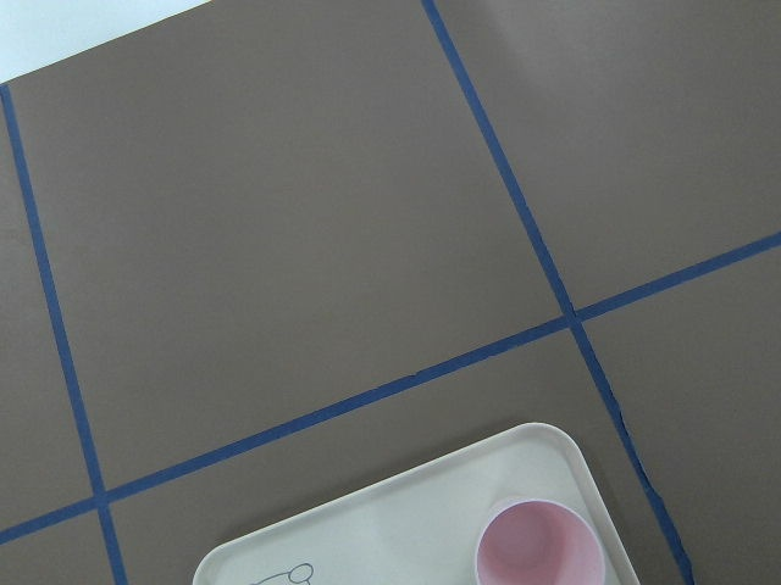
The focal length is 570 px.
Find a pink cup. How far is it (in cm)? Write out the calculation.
Pixel: (535, 541)
Edges: (478, 542), (598, 542)
Apparent span = 598 - 478 = 120 px
Actual span ≈ 8.5 cm
Depth = focal length × actual span / apparent span = 570 × 8.5 / 120 = 40.4 cm
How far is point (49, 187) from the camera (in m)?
0.511
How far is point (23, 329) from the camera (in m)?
0.485
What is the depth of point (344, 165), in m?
0.492
